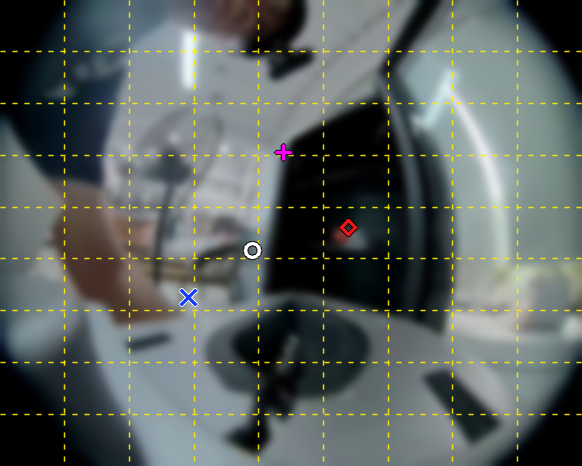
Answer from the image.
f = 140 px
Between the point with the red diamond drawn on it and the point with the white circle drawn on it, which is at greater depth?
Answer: the point with the white circle drawn on it
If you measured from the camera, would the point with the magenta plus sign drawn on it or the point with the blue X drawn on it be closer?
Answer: the point with the magenta plus sign drawn on it
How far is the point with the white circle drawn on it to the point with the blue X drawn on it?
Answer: approx. 895 millimeters
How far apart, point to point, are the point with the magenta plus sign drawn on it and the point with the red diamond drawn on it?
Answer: approx. 402 millimeters
